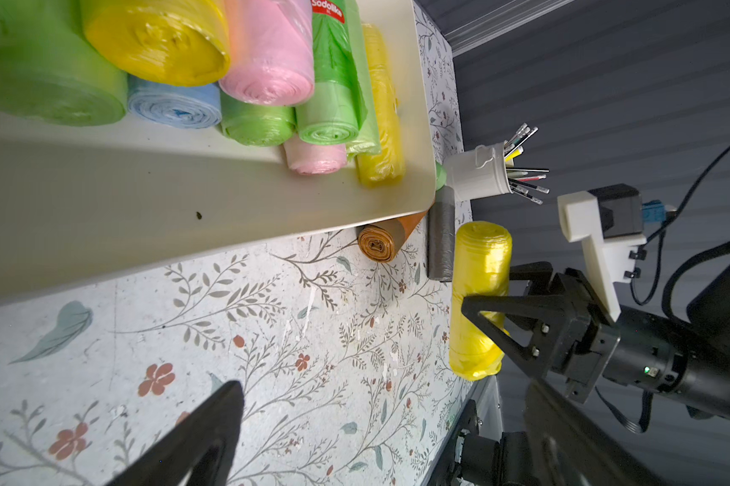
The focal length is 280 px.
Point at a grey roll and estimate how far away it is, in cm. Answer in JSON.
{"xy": [442, 210], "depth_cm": 45.9}
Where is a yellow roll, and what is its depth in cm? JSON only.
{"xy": [155, 24], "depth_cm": 10.6}
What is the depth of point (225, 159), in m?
0.200
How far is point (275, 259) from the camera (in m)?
0.229
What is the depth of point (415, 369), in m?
0.398
